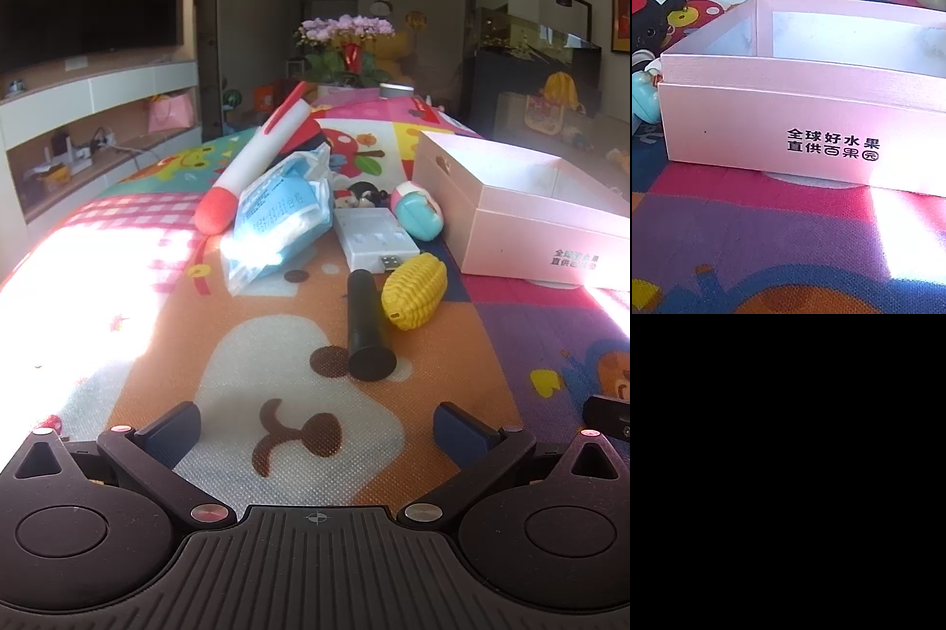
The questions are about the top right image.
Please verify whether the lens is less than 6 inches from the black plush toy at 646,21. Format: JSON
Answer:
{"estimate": false}
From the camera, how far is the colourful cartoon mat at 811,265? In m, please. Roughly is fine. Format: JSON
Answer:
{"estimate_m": 0.18}
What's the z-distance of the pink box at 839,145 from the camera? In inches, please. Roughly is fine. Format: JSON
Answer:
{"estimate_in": 9}
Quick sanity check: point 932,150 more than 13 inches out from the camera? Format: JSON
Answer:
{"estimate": false}
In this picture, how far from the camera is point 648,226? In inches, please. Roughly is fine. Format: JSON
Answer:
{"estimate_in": 8}
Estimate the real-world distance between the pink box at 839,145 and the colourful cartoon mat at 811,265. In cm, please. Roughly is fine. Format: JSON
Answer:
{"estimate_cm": 7}
